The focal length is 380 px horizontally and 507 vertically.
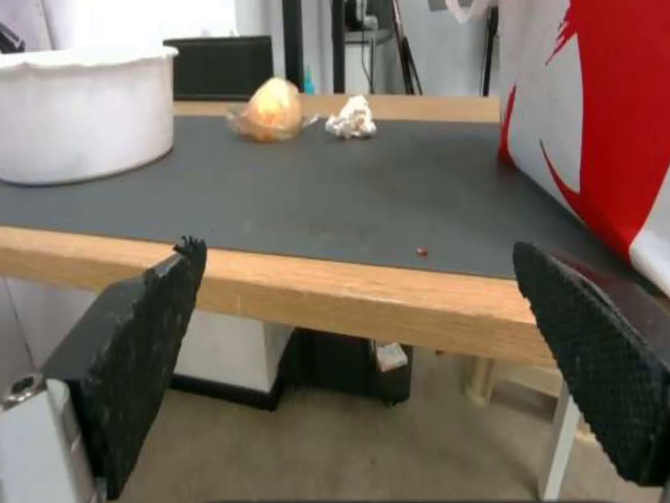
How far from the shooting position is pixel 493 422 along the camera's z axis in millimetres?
1227

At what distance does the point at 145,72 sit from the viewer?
1.335 feet

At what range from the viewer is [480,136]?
509mm

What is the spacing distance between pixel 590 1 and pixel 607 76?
32 millimetres

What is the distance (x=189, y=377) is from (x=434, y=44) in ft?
7.766

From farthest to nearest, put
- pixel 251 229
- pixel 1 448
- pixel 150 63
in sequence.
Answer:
pixel 150 63, pixel 251 229, pixel 1 448

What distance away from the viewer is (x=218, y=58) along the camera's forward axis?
77.8 cm

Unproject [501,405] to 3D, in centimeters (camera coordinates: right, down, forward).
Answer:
(55.8, 38.8, 128.3)

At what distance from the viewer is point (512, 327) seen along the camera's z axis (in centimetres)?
21.1

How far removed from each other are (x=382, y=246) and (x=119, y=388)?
21.4 cm

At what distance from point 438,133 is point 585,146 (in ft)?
0.977

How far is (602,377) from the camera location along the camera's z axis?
0.087 metres

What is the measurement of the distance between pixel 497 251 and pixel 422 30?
110.14 inches

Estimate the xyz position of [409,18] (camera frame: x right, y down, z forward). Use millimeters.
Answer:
(533, -1254, 2741)

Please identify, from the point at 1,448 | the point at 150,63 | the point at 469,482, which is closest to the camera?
the point at 1,448

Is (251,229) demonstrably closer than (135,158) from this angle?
Yes

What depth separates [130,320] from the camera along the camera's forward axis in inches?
3.40

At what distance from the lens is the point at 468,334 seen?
219 mm

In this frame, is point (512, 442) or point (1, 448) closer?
point (1, 448)

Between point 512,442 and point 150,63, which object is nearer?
point 150,63

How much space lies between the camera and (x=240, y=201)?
0.349 metres

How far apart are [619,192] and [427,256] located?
0.374 feet

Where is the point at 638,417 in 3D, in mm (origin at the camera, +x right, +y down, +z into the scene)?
(61, 25, 77)
